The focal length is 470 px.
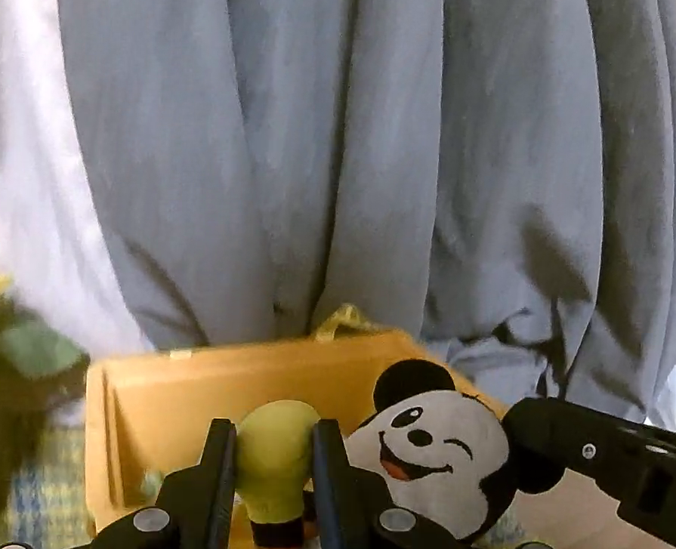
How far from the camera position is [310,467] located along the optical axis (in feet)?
0.351

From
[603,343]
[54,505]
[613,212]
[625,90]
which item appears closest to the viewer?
[54,505]

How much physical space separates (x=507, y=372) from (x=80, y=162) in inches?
20.89

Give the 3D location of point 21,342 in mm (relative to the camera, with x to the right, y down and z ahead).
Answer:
(-251, 51, 306)

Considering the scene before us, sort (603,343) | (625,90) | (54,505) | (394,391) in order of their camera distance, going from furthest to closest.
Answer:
(603,343)
(625,90)
(54,505)
(394,391)

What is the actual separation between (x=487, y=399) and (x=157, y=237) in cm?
30.3

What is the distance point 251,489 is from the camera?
103mm

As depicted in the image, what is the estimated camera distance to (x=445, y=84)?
0.475 m

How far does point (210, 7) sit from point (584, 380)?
0.555 m

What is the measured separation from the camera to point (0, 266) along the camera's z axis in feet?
1.028

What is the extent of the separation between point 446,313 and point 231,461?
0.501 m

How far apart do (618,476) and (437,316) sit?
494mm

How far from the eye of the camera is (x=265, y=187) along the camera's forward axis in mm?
391

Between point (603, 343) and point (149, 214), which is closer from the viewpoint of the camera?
point (149, 214)

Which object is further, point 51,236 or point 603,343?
point 603,343

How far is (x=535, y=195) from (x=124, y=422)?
0.441 meters

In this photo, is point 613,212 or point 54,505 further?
point 613,212

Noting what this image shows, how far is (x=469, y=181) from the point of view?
1.579 feet

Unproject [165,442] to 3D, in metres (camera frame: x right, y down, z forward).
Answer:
(-0.147, 0.146, 0.364)

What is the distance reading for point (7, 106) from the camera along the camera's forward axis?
30.3 centimetres

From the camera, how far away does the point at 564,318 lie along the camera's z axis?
1.693 ft

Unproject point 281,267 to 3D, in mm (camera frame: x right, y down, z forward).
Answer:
(-53, -6, 432)

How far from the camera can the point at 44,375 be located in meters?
0.307
